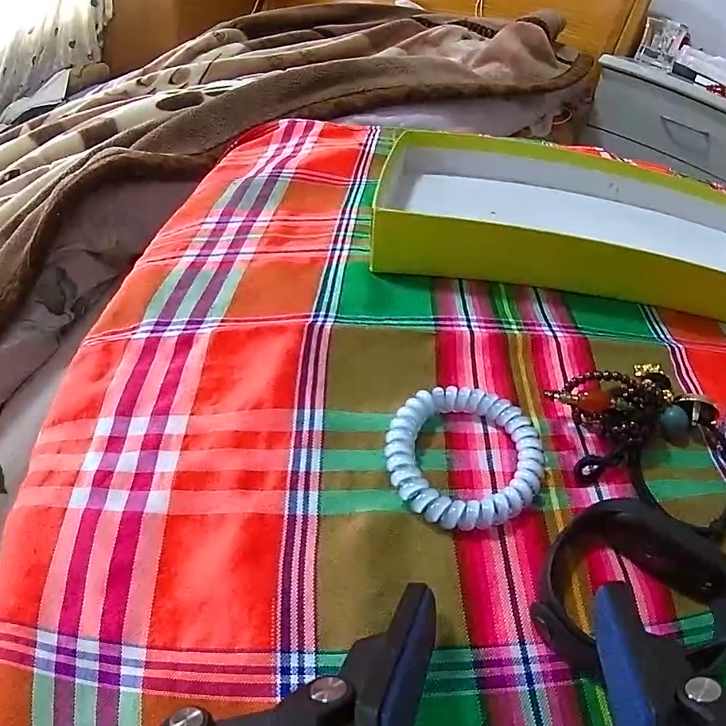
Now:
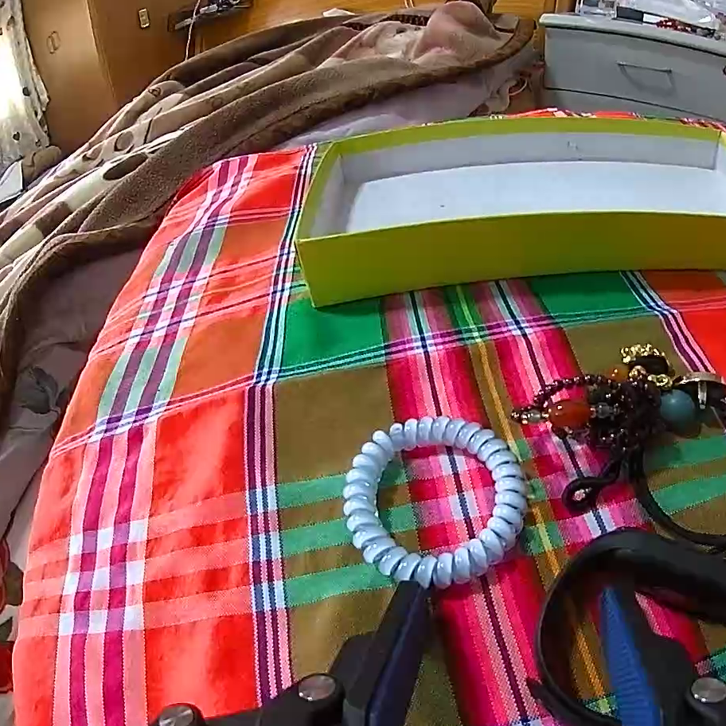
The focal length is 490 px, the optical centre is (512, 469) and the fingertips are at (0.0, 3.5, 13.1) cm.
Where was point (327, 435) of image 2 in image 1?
[375, 380]
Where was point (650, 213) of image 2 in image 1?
[673, 259]
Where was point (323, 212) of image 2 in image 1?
[389, 190]
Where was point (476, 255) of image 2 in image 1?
[521, 260]
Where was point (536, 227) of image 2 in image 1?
[575, 248]
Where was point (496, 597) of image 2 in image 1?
[509, 542]
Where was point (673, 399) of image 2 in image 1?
[672, 412]
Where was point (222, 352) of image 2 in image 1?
[280, 288]
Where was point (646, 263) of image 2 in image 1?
[662, 302]
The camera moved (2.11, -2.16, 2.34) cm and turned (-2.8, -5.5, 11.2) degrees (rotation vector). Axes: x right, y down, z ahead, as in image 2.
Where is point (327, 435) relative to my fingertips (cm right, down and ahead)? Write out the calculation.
In image 1: (375, 380)
Lens distortion: small
With the camera's turn undone = (375, 380) rotated by (2.8, 5.5, -11.2) degrees = (407, 381)
Disparity in x = 407 - 327 = 80 px
Pixels from centre = 407 - 512 = -105 px
Depth = (focal length × move right - pixels from centre × move ahead) / disparity = (490 × 2.11 - (-105) × 2.34) / 80 = (1033.9 - (-245.7)) / 80 = 1279.6 / 80 = 16.0 cm
Right of the camera ≈ -6.4 cm
Down from the camera ≈ -1.2 cm
From the fingertips = (right, down, depth) - fingertips = (-6.4, -1.2, 16.0) - (0.0, 3.5, 13.1) = (-6.4, -4.7, 2.9) cm
Between the fingers? no
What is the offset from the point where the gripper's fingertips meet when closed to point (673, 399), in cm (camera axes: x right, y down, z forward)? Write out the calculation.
In image 1: (672, 412)
Lens distortion: small
With the camera's turn undone = (672, 412) rotated by (2.8, 5.5, -11.2) degrees = (710, 349)
Disparity in y = 349 - 399 = -50 px
Pixels from centre = 349 - 469 = -120 px
Depth = (focal length × move down - pixels from centre × move ahead) / disparity = (490 × (-2.16) - (-120) × 2.34) / (-50) = (-1058.4 - (-280.8)) / (-50) = -777.6 / (-50) = 15.6 cm
Right of the camera ≈ 5.4 cm
Down from the camera ≈ -2.3 cm
From the fingertips = (right, down, depth) - fingertips = (5.4, -2.3, 15.6) - (0.0, 3.5, 13.1) = (5.4, -5.8, 2.5) cm
Between the fingers? no
